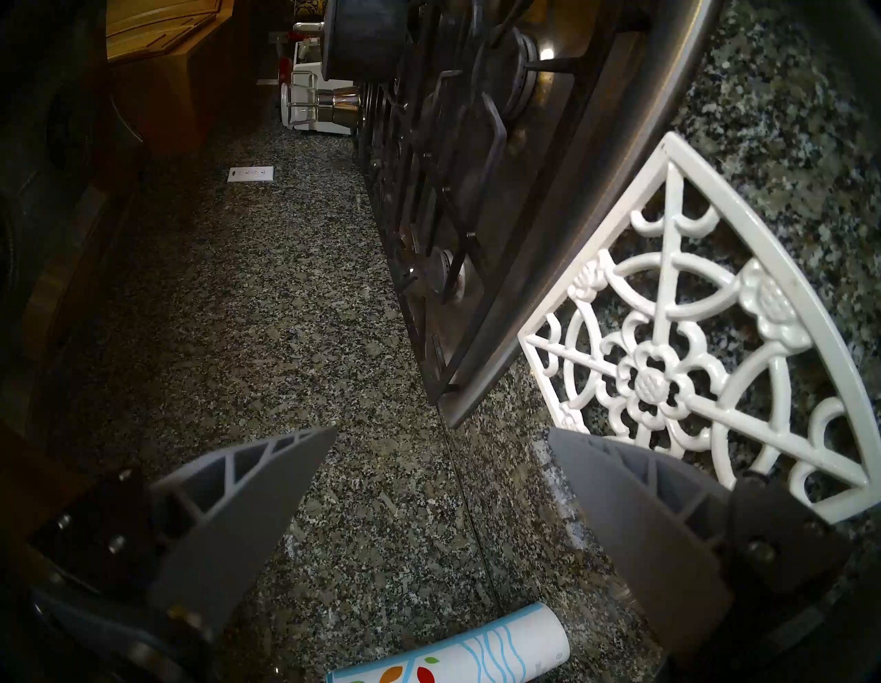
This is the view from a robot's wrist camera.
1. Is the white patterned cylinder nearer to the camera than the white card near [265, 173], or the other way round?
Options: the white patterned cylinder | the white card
the white patterned cylinder
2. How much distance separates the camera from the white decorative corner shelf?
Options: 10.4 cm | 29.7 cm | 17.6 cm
17.6 cm
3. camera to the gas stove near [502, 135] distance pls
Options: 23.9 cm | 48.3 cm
23.9 cm
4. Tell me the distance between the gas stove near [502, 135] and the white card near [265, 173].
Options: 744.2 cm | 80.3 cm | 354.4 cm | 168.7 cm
80.3 cm
